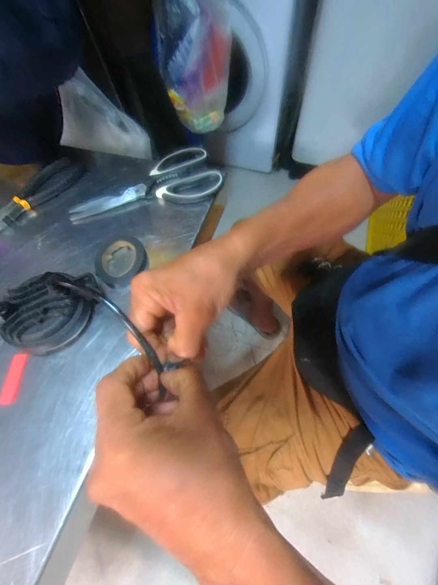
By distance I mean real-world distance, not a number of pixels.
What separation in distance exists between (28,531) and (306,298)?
390mm

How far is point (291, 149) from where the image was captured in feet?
4.136

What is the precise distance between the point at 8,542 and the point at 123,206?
32.7 cm

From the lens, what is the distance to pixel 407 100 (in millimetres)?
236

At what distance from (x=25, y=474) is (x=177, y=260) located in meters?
0.206

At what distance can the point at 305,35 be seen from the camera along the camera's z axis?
1.056 metres

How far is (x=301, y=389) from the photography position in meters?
0.404

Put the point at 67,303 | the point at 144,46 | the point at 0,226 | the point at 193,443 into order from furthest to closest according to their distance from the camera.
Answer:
1. the point at 144,46
2. the point at 0,226
3. the point at 67,303
4. the point at 193,443

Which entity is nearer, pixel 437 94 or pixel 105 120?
pixel 437 94

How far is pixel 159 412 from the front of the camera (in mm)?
215

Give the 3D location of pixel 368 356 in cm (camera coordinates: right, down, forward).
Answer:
(16.5, 7.1, 29.3)

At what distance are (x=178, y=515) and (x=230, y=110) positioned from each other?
126.8 cm

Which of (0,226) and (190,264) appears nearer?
(190,264)

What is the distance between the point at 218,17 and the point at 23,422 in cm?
95.8

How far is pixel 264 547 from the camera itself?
138 mm

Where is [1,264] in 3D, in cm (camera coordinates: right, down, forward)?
(-25.8, -3.3, 31.4)

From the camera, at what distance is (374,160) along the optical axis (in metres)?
0.276

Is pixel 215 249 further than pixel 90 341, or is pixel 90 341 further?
pixel 90 341

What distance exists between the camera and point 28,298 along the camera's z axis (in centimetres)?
24.5

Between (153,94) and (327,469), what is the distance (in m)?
0.931

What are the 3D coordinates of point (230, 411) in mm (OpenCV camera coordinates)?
(18, 189, 422)

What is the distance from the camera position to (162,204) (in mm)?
348

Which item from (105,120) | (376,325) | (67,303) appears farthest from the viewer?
(105,120)
